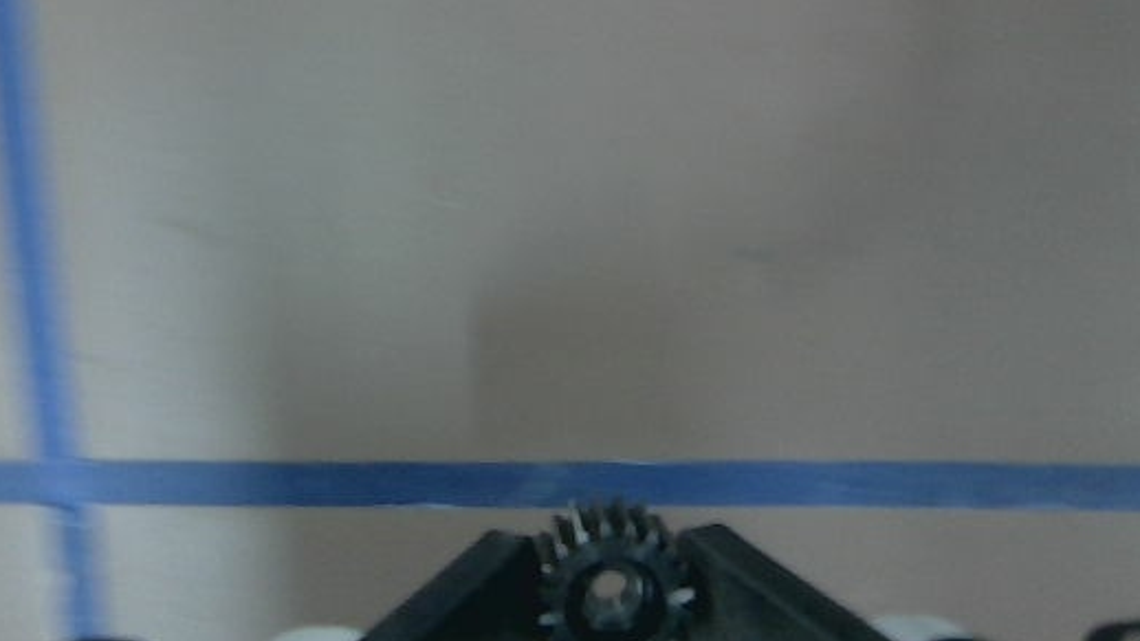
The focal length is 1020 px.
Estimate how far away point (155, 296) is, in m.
0.203
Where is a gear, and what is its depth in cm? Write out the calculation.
Pixel: (615, 593)
Edge pixels: (543, 595), (690, 587)
Size in the image = √((690 − 543)² + (595 − 587)²) = 147 px
Physical size ≈ 1.9 cm
Distance from the camera = focal length × physical size / size in the image = 1020 × 1.9 / 147 = 13.2 cm
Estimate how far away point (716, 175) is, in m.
0.196
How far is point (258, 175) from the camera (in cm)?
19.9
